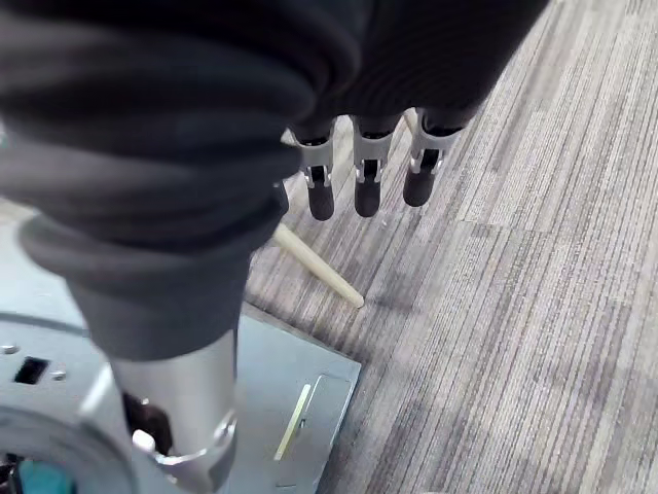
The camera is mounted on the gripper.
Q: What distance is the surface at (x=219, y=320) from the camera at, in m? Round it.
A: Looks like 0.07 meters.
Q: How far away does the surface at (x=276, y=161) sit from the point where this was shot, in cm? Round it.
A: 6 centimeters or so.
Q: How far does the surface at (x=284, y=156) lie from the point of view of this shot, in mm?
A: About 60 millimeters from the camera.
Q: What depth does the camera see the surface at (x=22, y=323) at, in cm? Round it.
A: Its depth is about 15 centimeters.
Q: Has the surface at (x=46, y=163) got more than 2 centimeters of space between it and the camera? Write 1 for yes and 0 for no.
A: 1
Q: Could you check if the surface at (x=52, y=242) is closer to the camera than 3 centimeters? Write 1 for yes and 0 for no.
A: 0
